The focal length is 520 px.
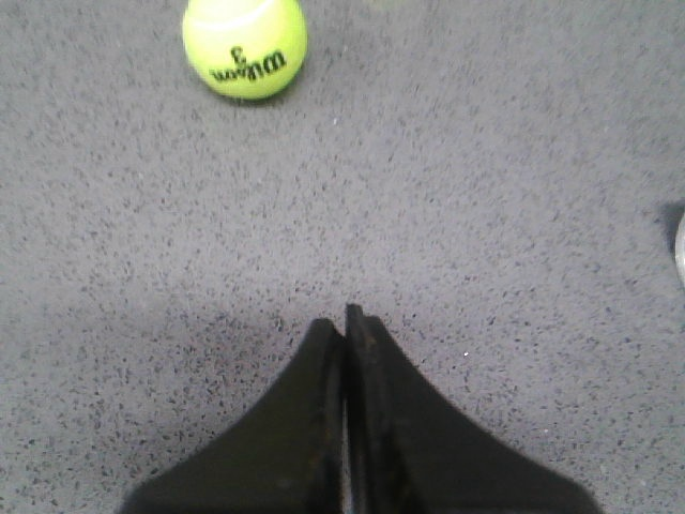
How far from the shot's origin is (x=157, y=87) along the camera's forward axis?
1.038 ft

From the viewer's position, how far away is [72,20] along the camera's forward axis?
33.0 centimetres

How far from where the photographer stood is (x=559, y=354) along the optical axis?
275 mm

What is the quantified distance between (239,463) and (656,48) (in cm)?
42.7

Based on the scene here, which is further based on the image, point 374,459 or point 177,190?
point 177,190

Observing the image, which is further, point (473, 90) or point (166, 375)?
point (473, 90)

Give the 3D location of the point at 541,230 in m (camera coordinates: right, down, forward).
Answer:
(0.115, -0.001, 0.305)

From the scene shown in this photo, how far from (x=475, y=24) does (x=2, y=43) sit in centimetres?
30.3

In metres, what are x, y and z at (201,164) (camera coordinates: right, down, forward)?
(-0.080, -0.039, 0.298)

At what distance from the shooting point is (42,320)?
252 millimetres

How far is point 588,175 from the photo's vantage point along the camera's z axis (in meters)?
0.33

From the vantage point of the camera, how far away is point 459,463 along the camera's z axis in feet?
0.21

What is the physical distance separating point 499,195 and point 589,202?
5.5 cm

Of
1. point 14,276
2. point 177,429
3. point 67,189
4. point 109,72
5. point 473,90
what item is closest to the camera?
point 177,429

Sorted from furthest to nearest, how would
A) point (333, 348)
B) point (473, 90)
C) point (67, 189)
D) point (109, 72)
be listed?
point (473, 90)
point (109, 72)
point (67, 189)
point (333, 348)

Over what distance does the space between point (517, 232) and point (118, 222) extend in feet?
0.72

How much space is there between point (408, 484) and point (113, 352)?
0.733 ft

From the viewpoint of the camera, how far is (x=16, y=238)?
0.27 meters

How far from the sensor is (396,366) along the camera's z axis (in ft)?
0.31

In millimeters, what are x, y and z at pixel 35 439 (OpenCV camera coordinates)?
(-134, 90, 231)

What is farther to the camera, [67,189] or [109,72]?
[109,72]

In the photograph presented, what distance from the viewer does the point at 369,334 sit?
0.11 meters

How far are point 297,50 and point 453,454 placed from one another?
261 millimetres
